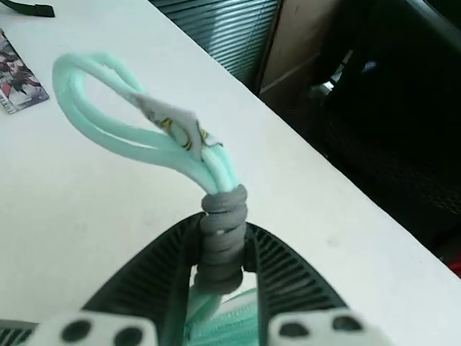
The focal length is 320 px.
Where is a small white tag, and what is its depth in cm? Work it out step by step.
Pixel: (180, 122)
Opposite edges: (165, 132), (184, 109)
Size in the image = sqrt((184 - 165)**2 + (132 - 109)**2) = 30 px
True size ~ 1.0 cm
Depth = focal length * true size / size in the image = 320 * 1.0 / 30 = 10.7 cm
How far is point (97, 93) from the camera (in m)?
0.449
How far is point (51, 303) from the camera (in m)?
0.310
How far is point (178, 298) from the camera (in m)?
0.092
